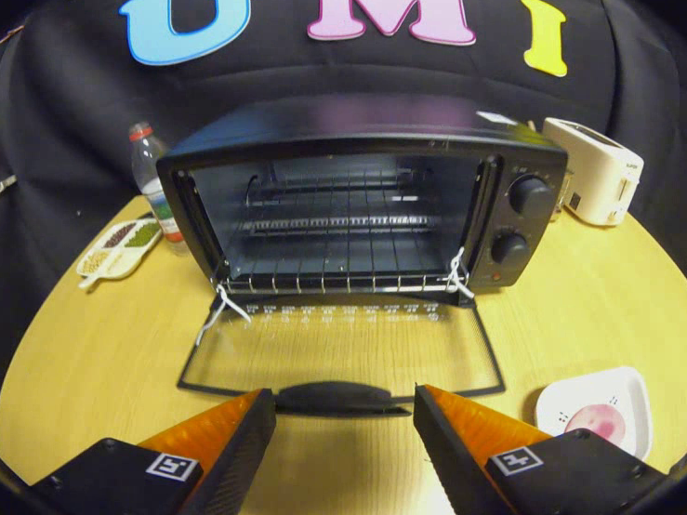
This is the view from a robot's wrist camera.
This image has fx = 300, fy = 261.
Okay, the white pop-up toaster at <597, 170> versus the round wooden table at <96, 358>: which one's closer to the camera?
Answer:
Should be the round wooden table.
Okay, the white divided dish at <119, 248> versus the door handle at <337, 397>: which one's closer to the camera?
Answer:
Should be the door handle.
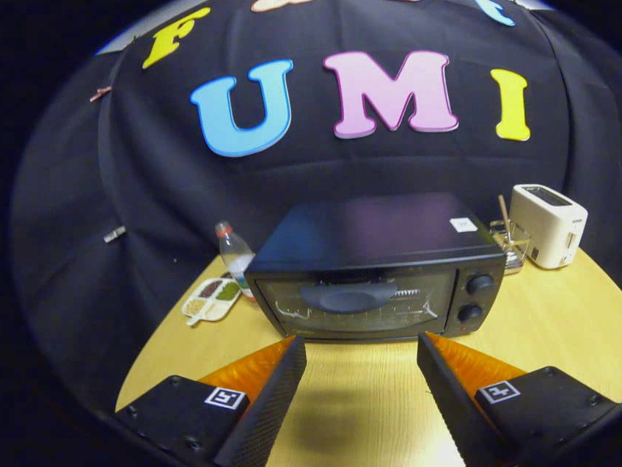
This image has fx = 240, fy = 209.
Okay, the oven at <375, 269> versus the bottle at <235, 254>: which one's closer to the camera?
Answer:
Should be the oven.
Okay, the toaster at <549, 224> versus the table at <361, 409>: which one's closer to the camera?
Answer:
Should be the table.
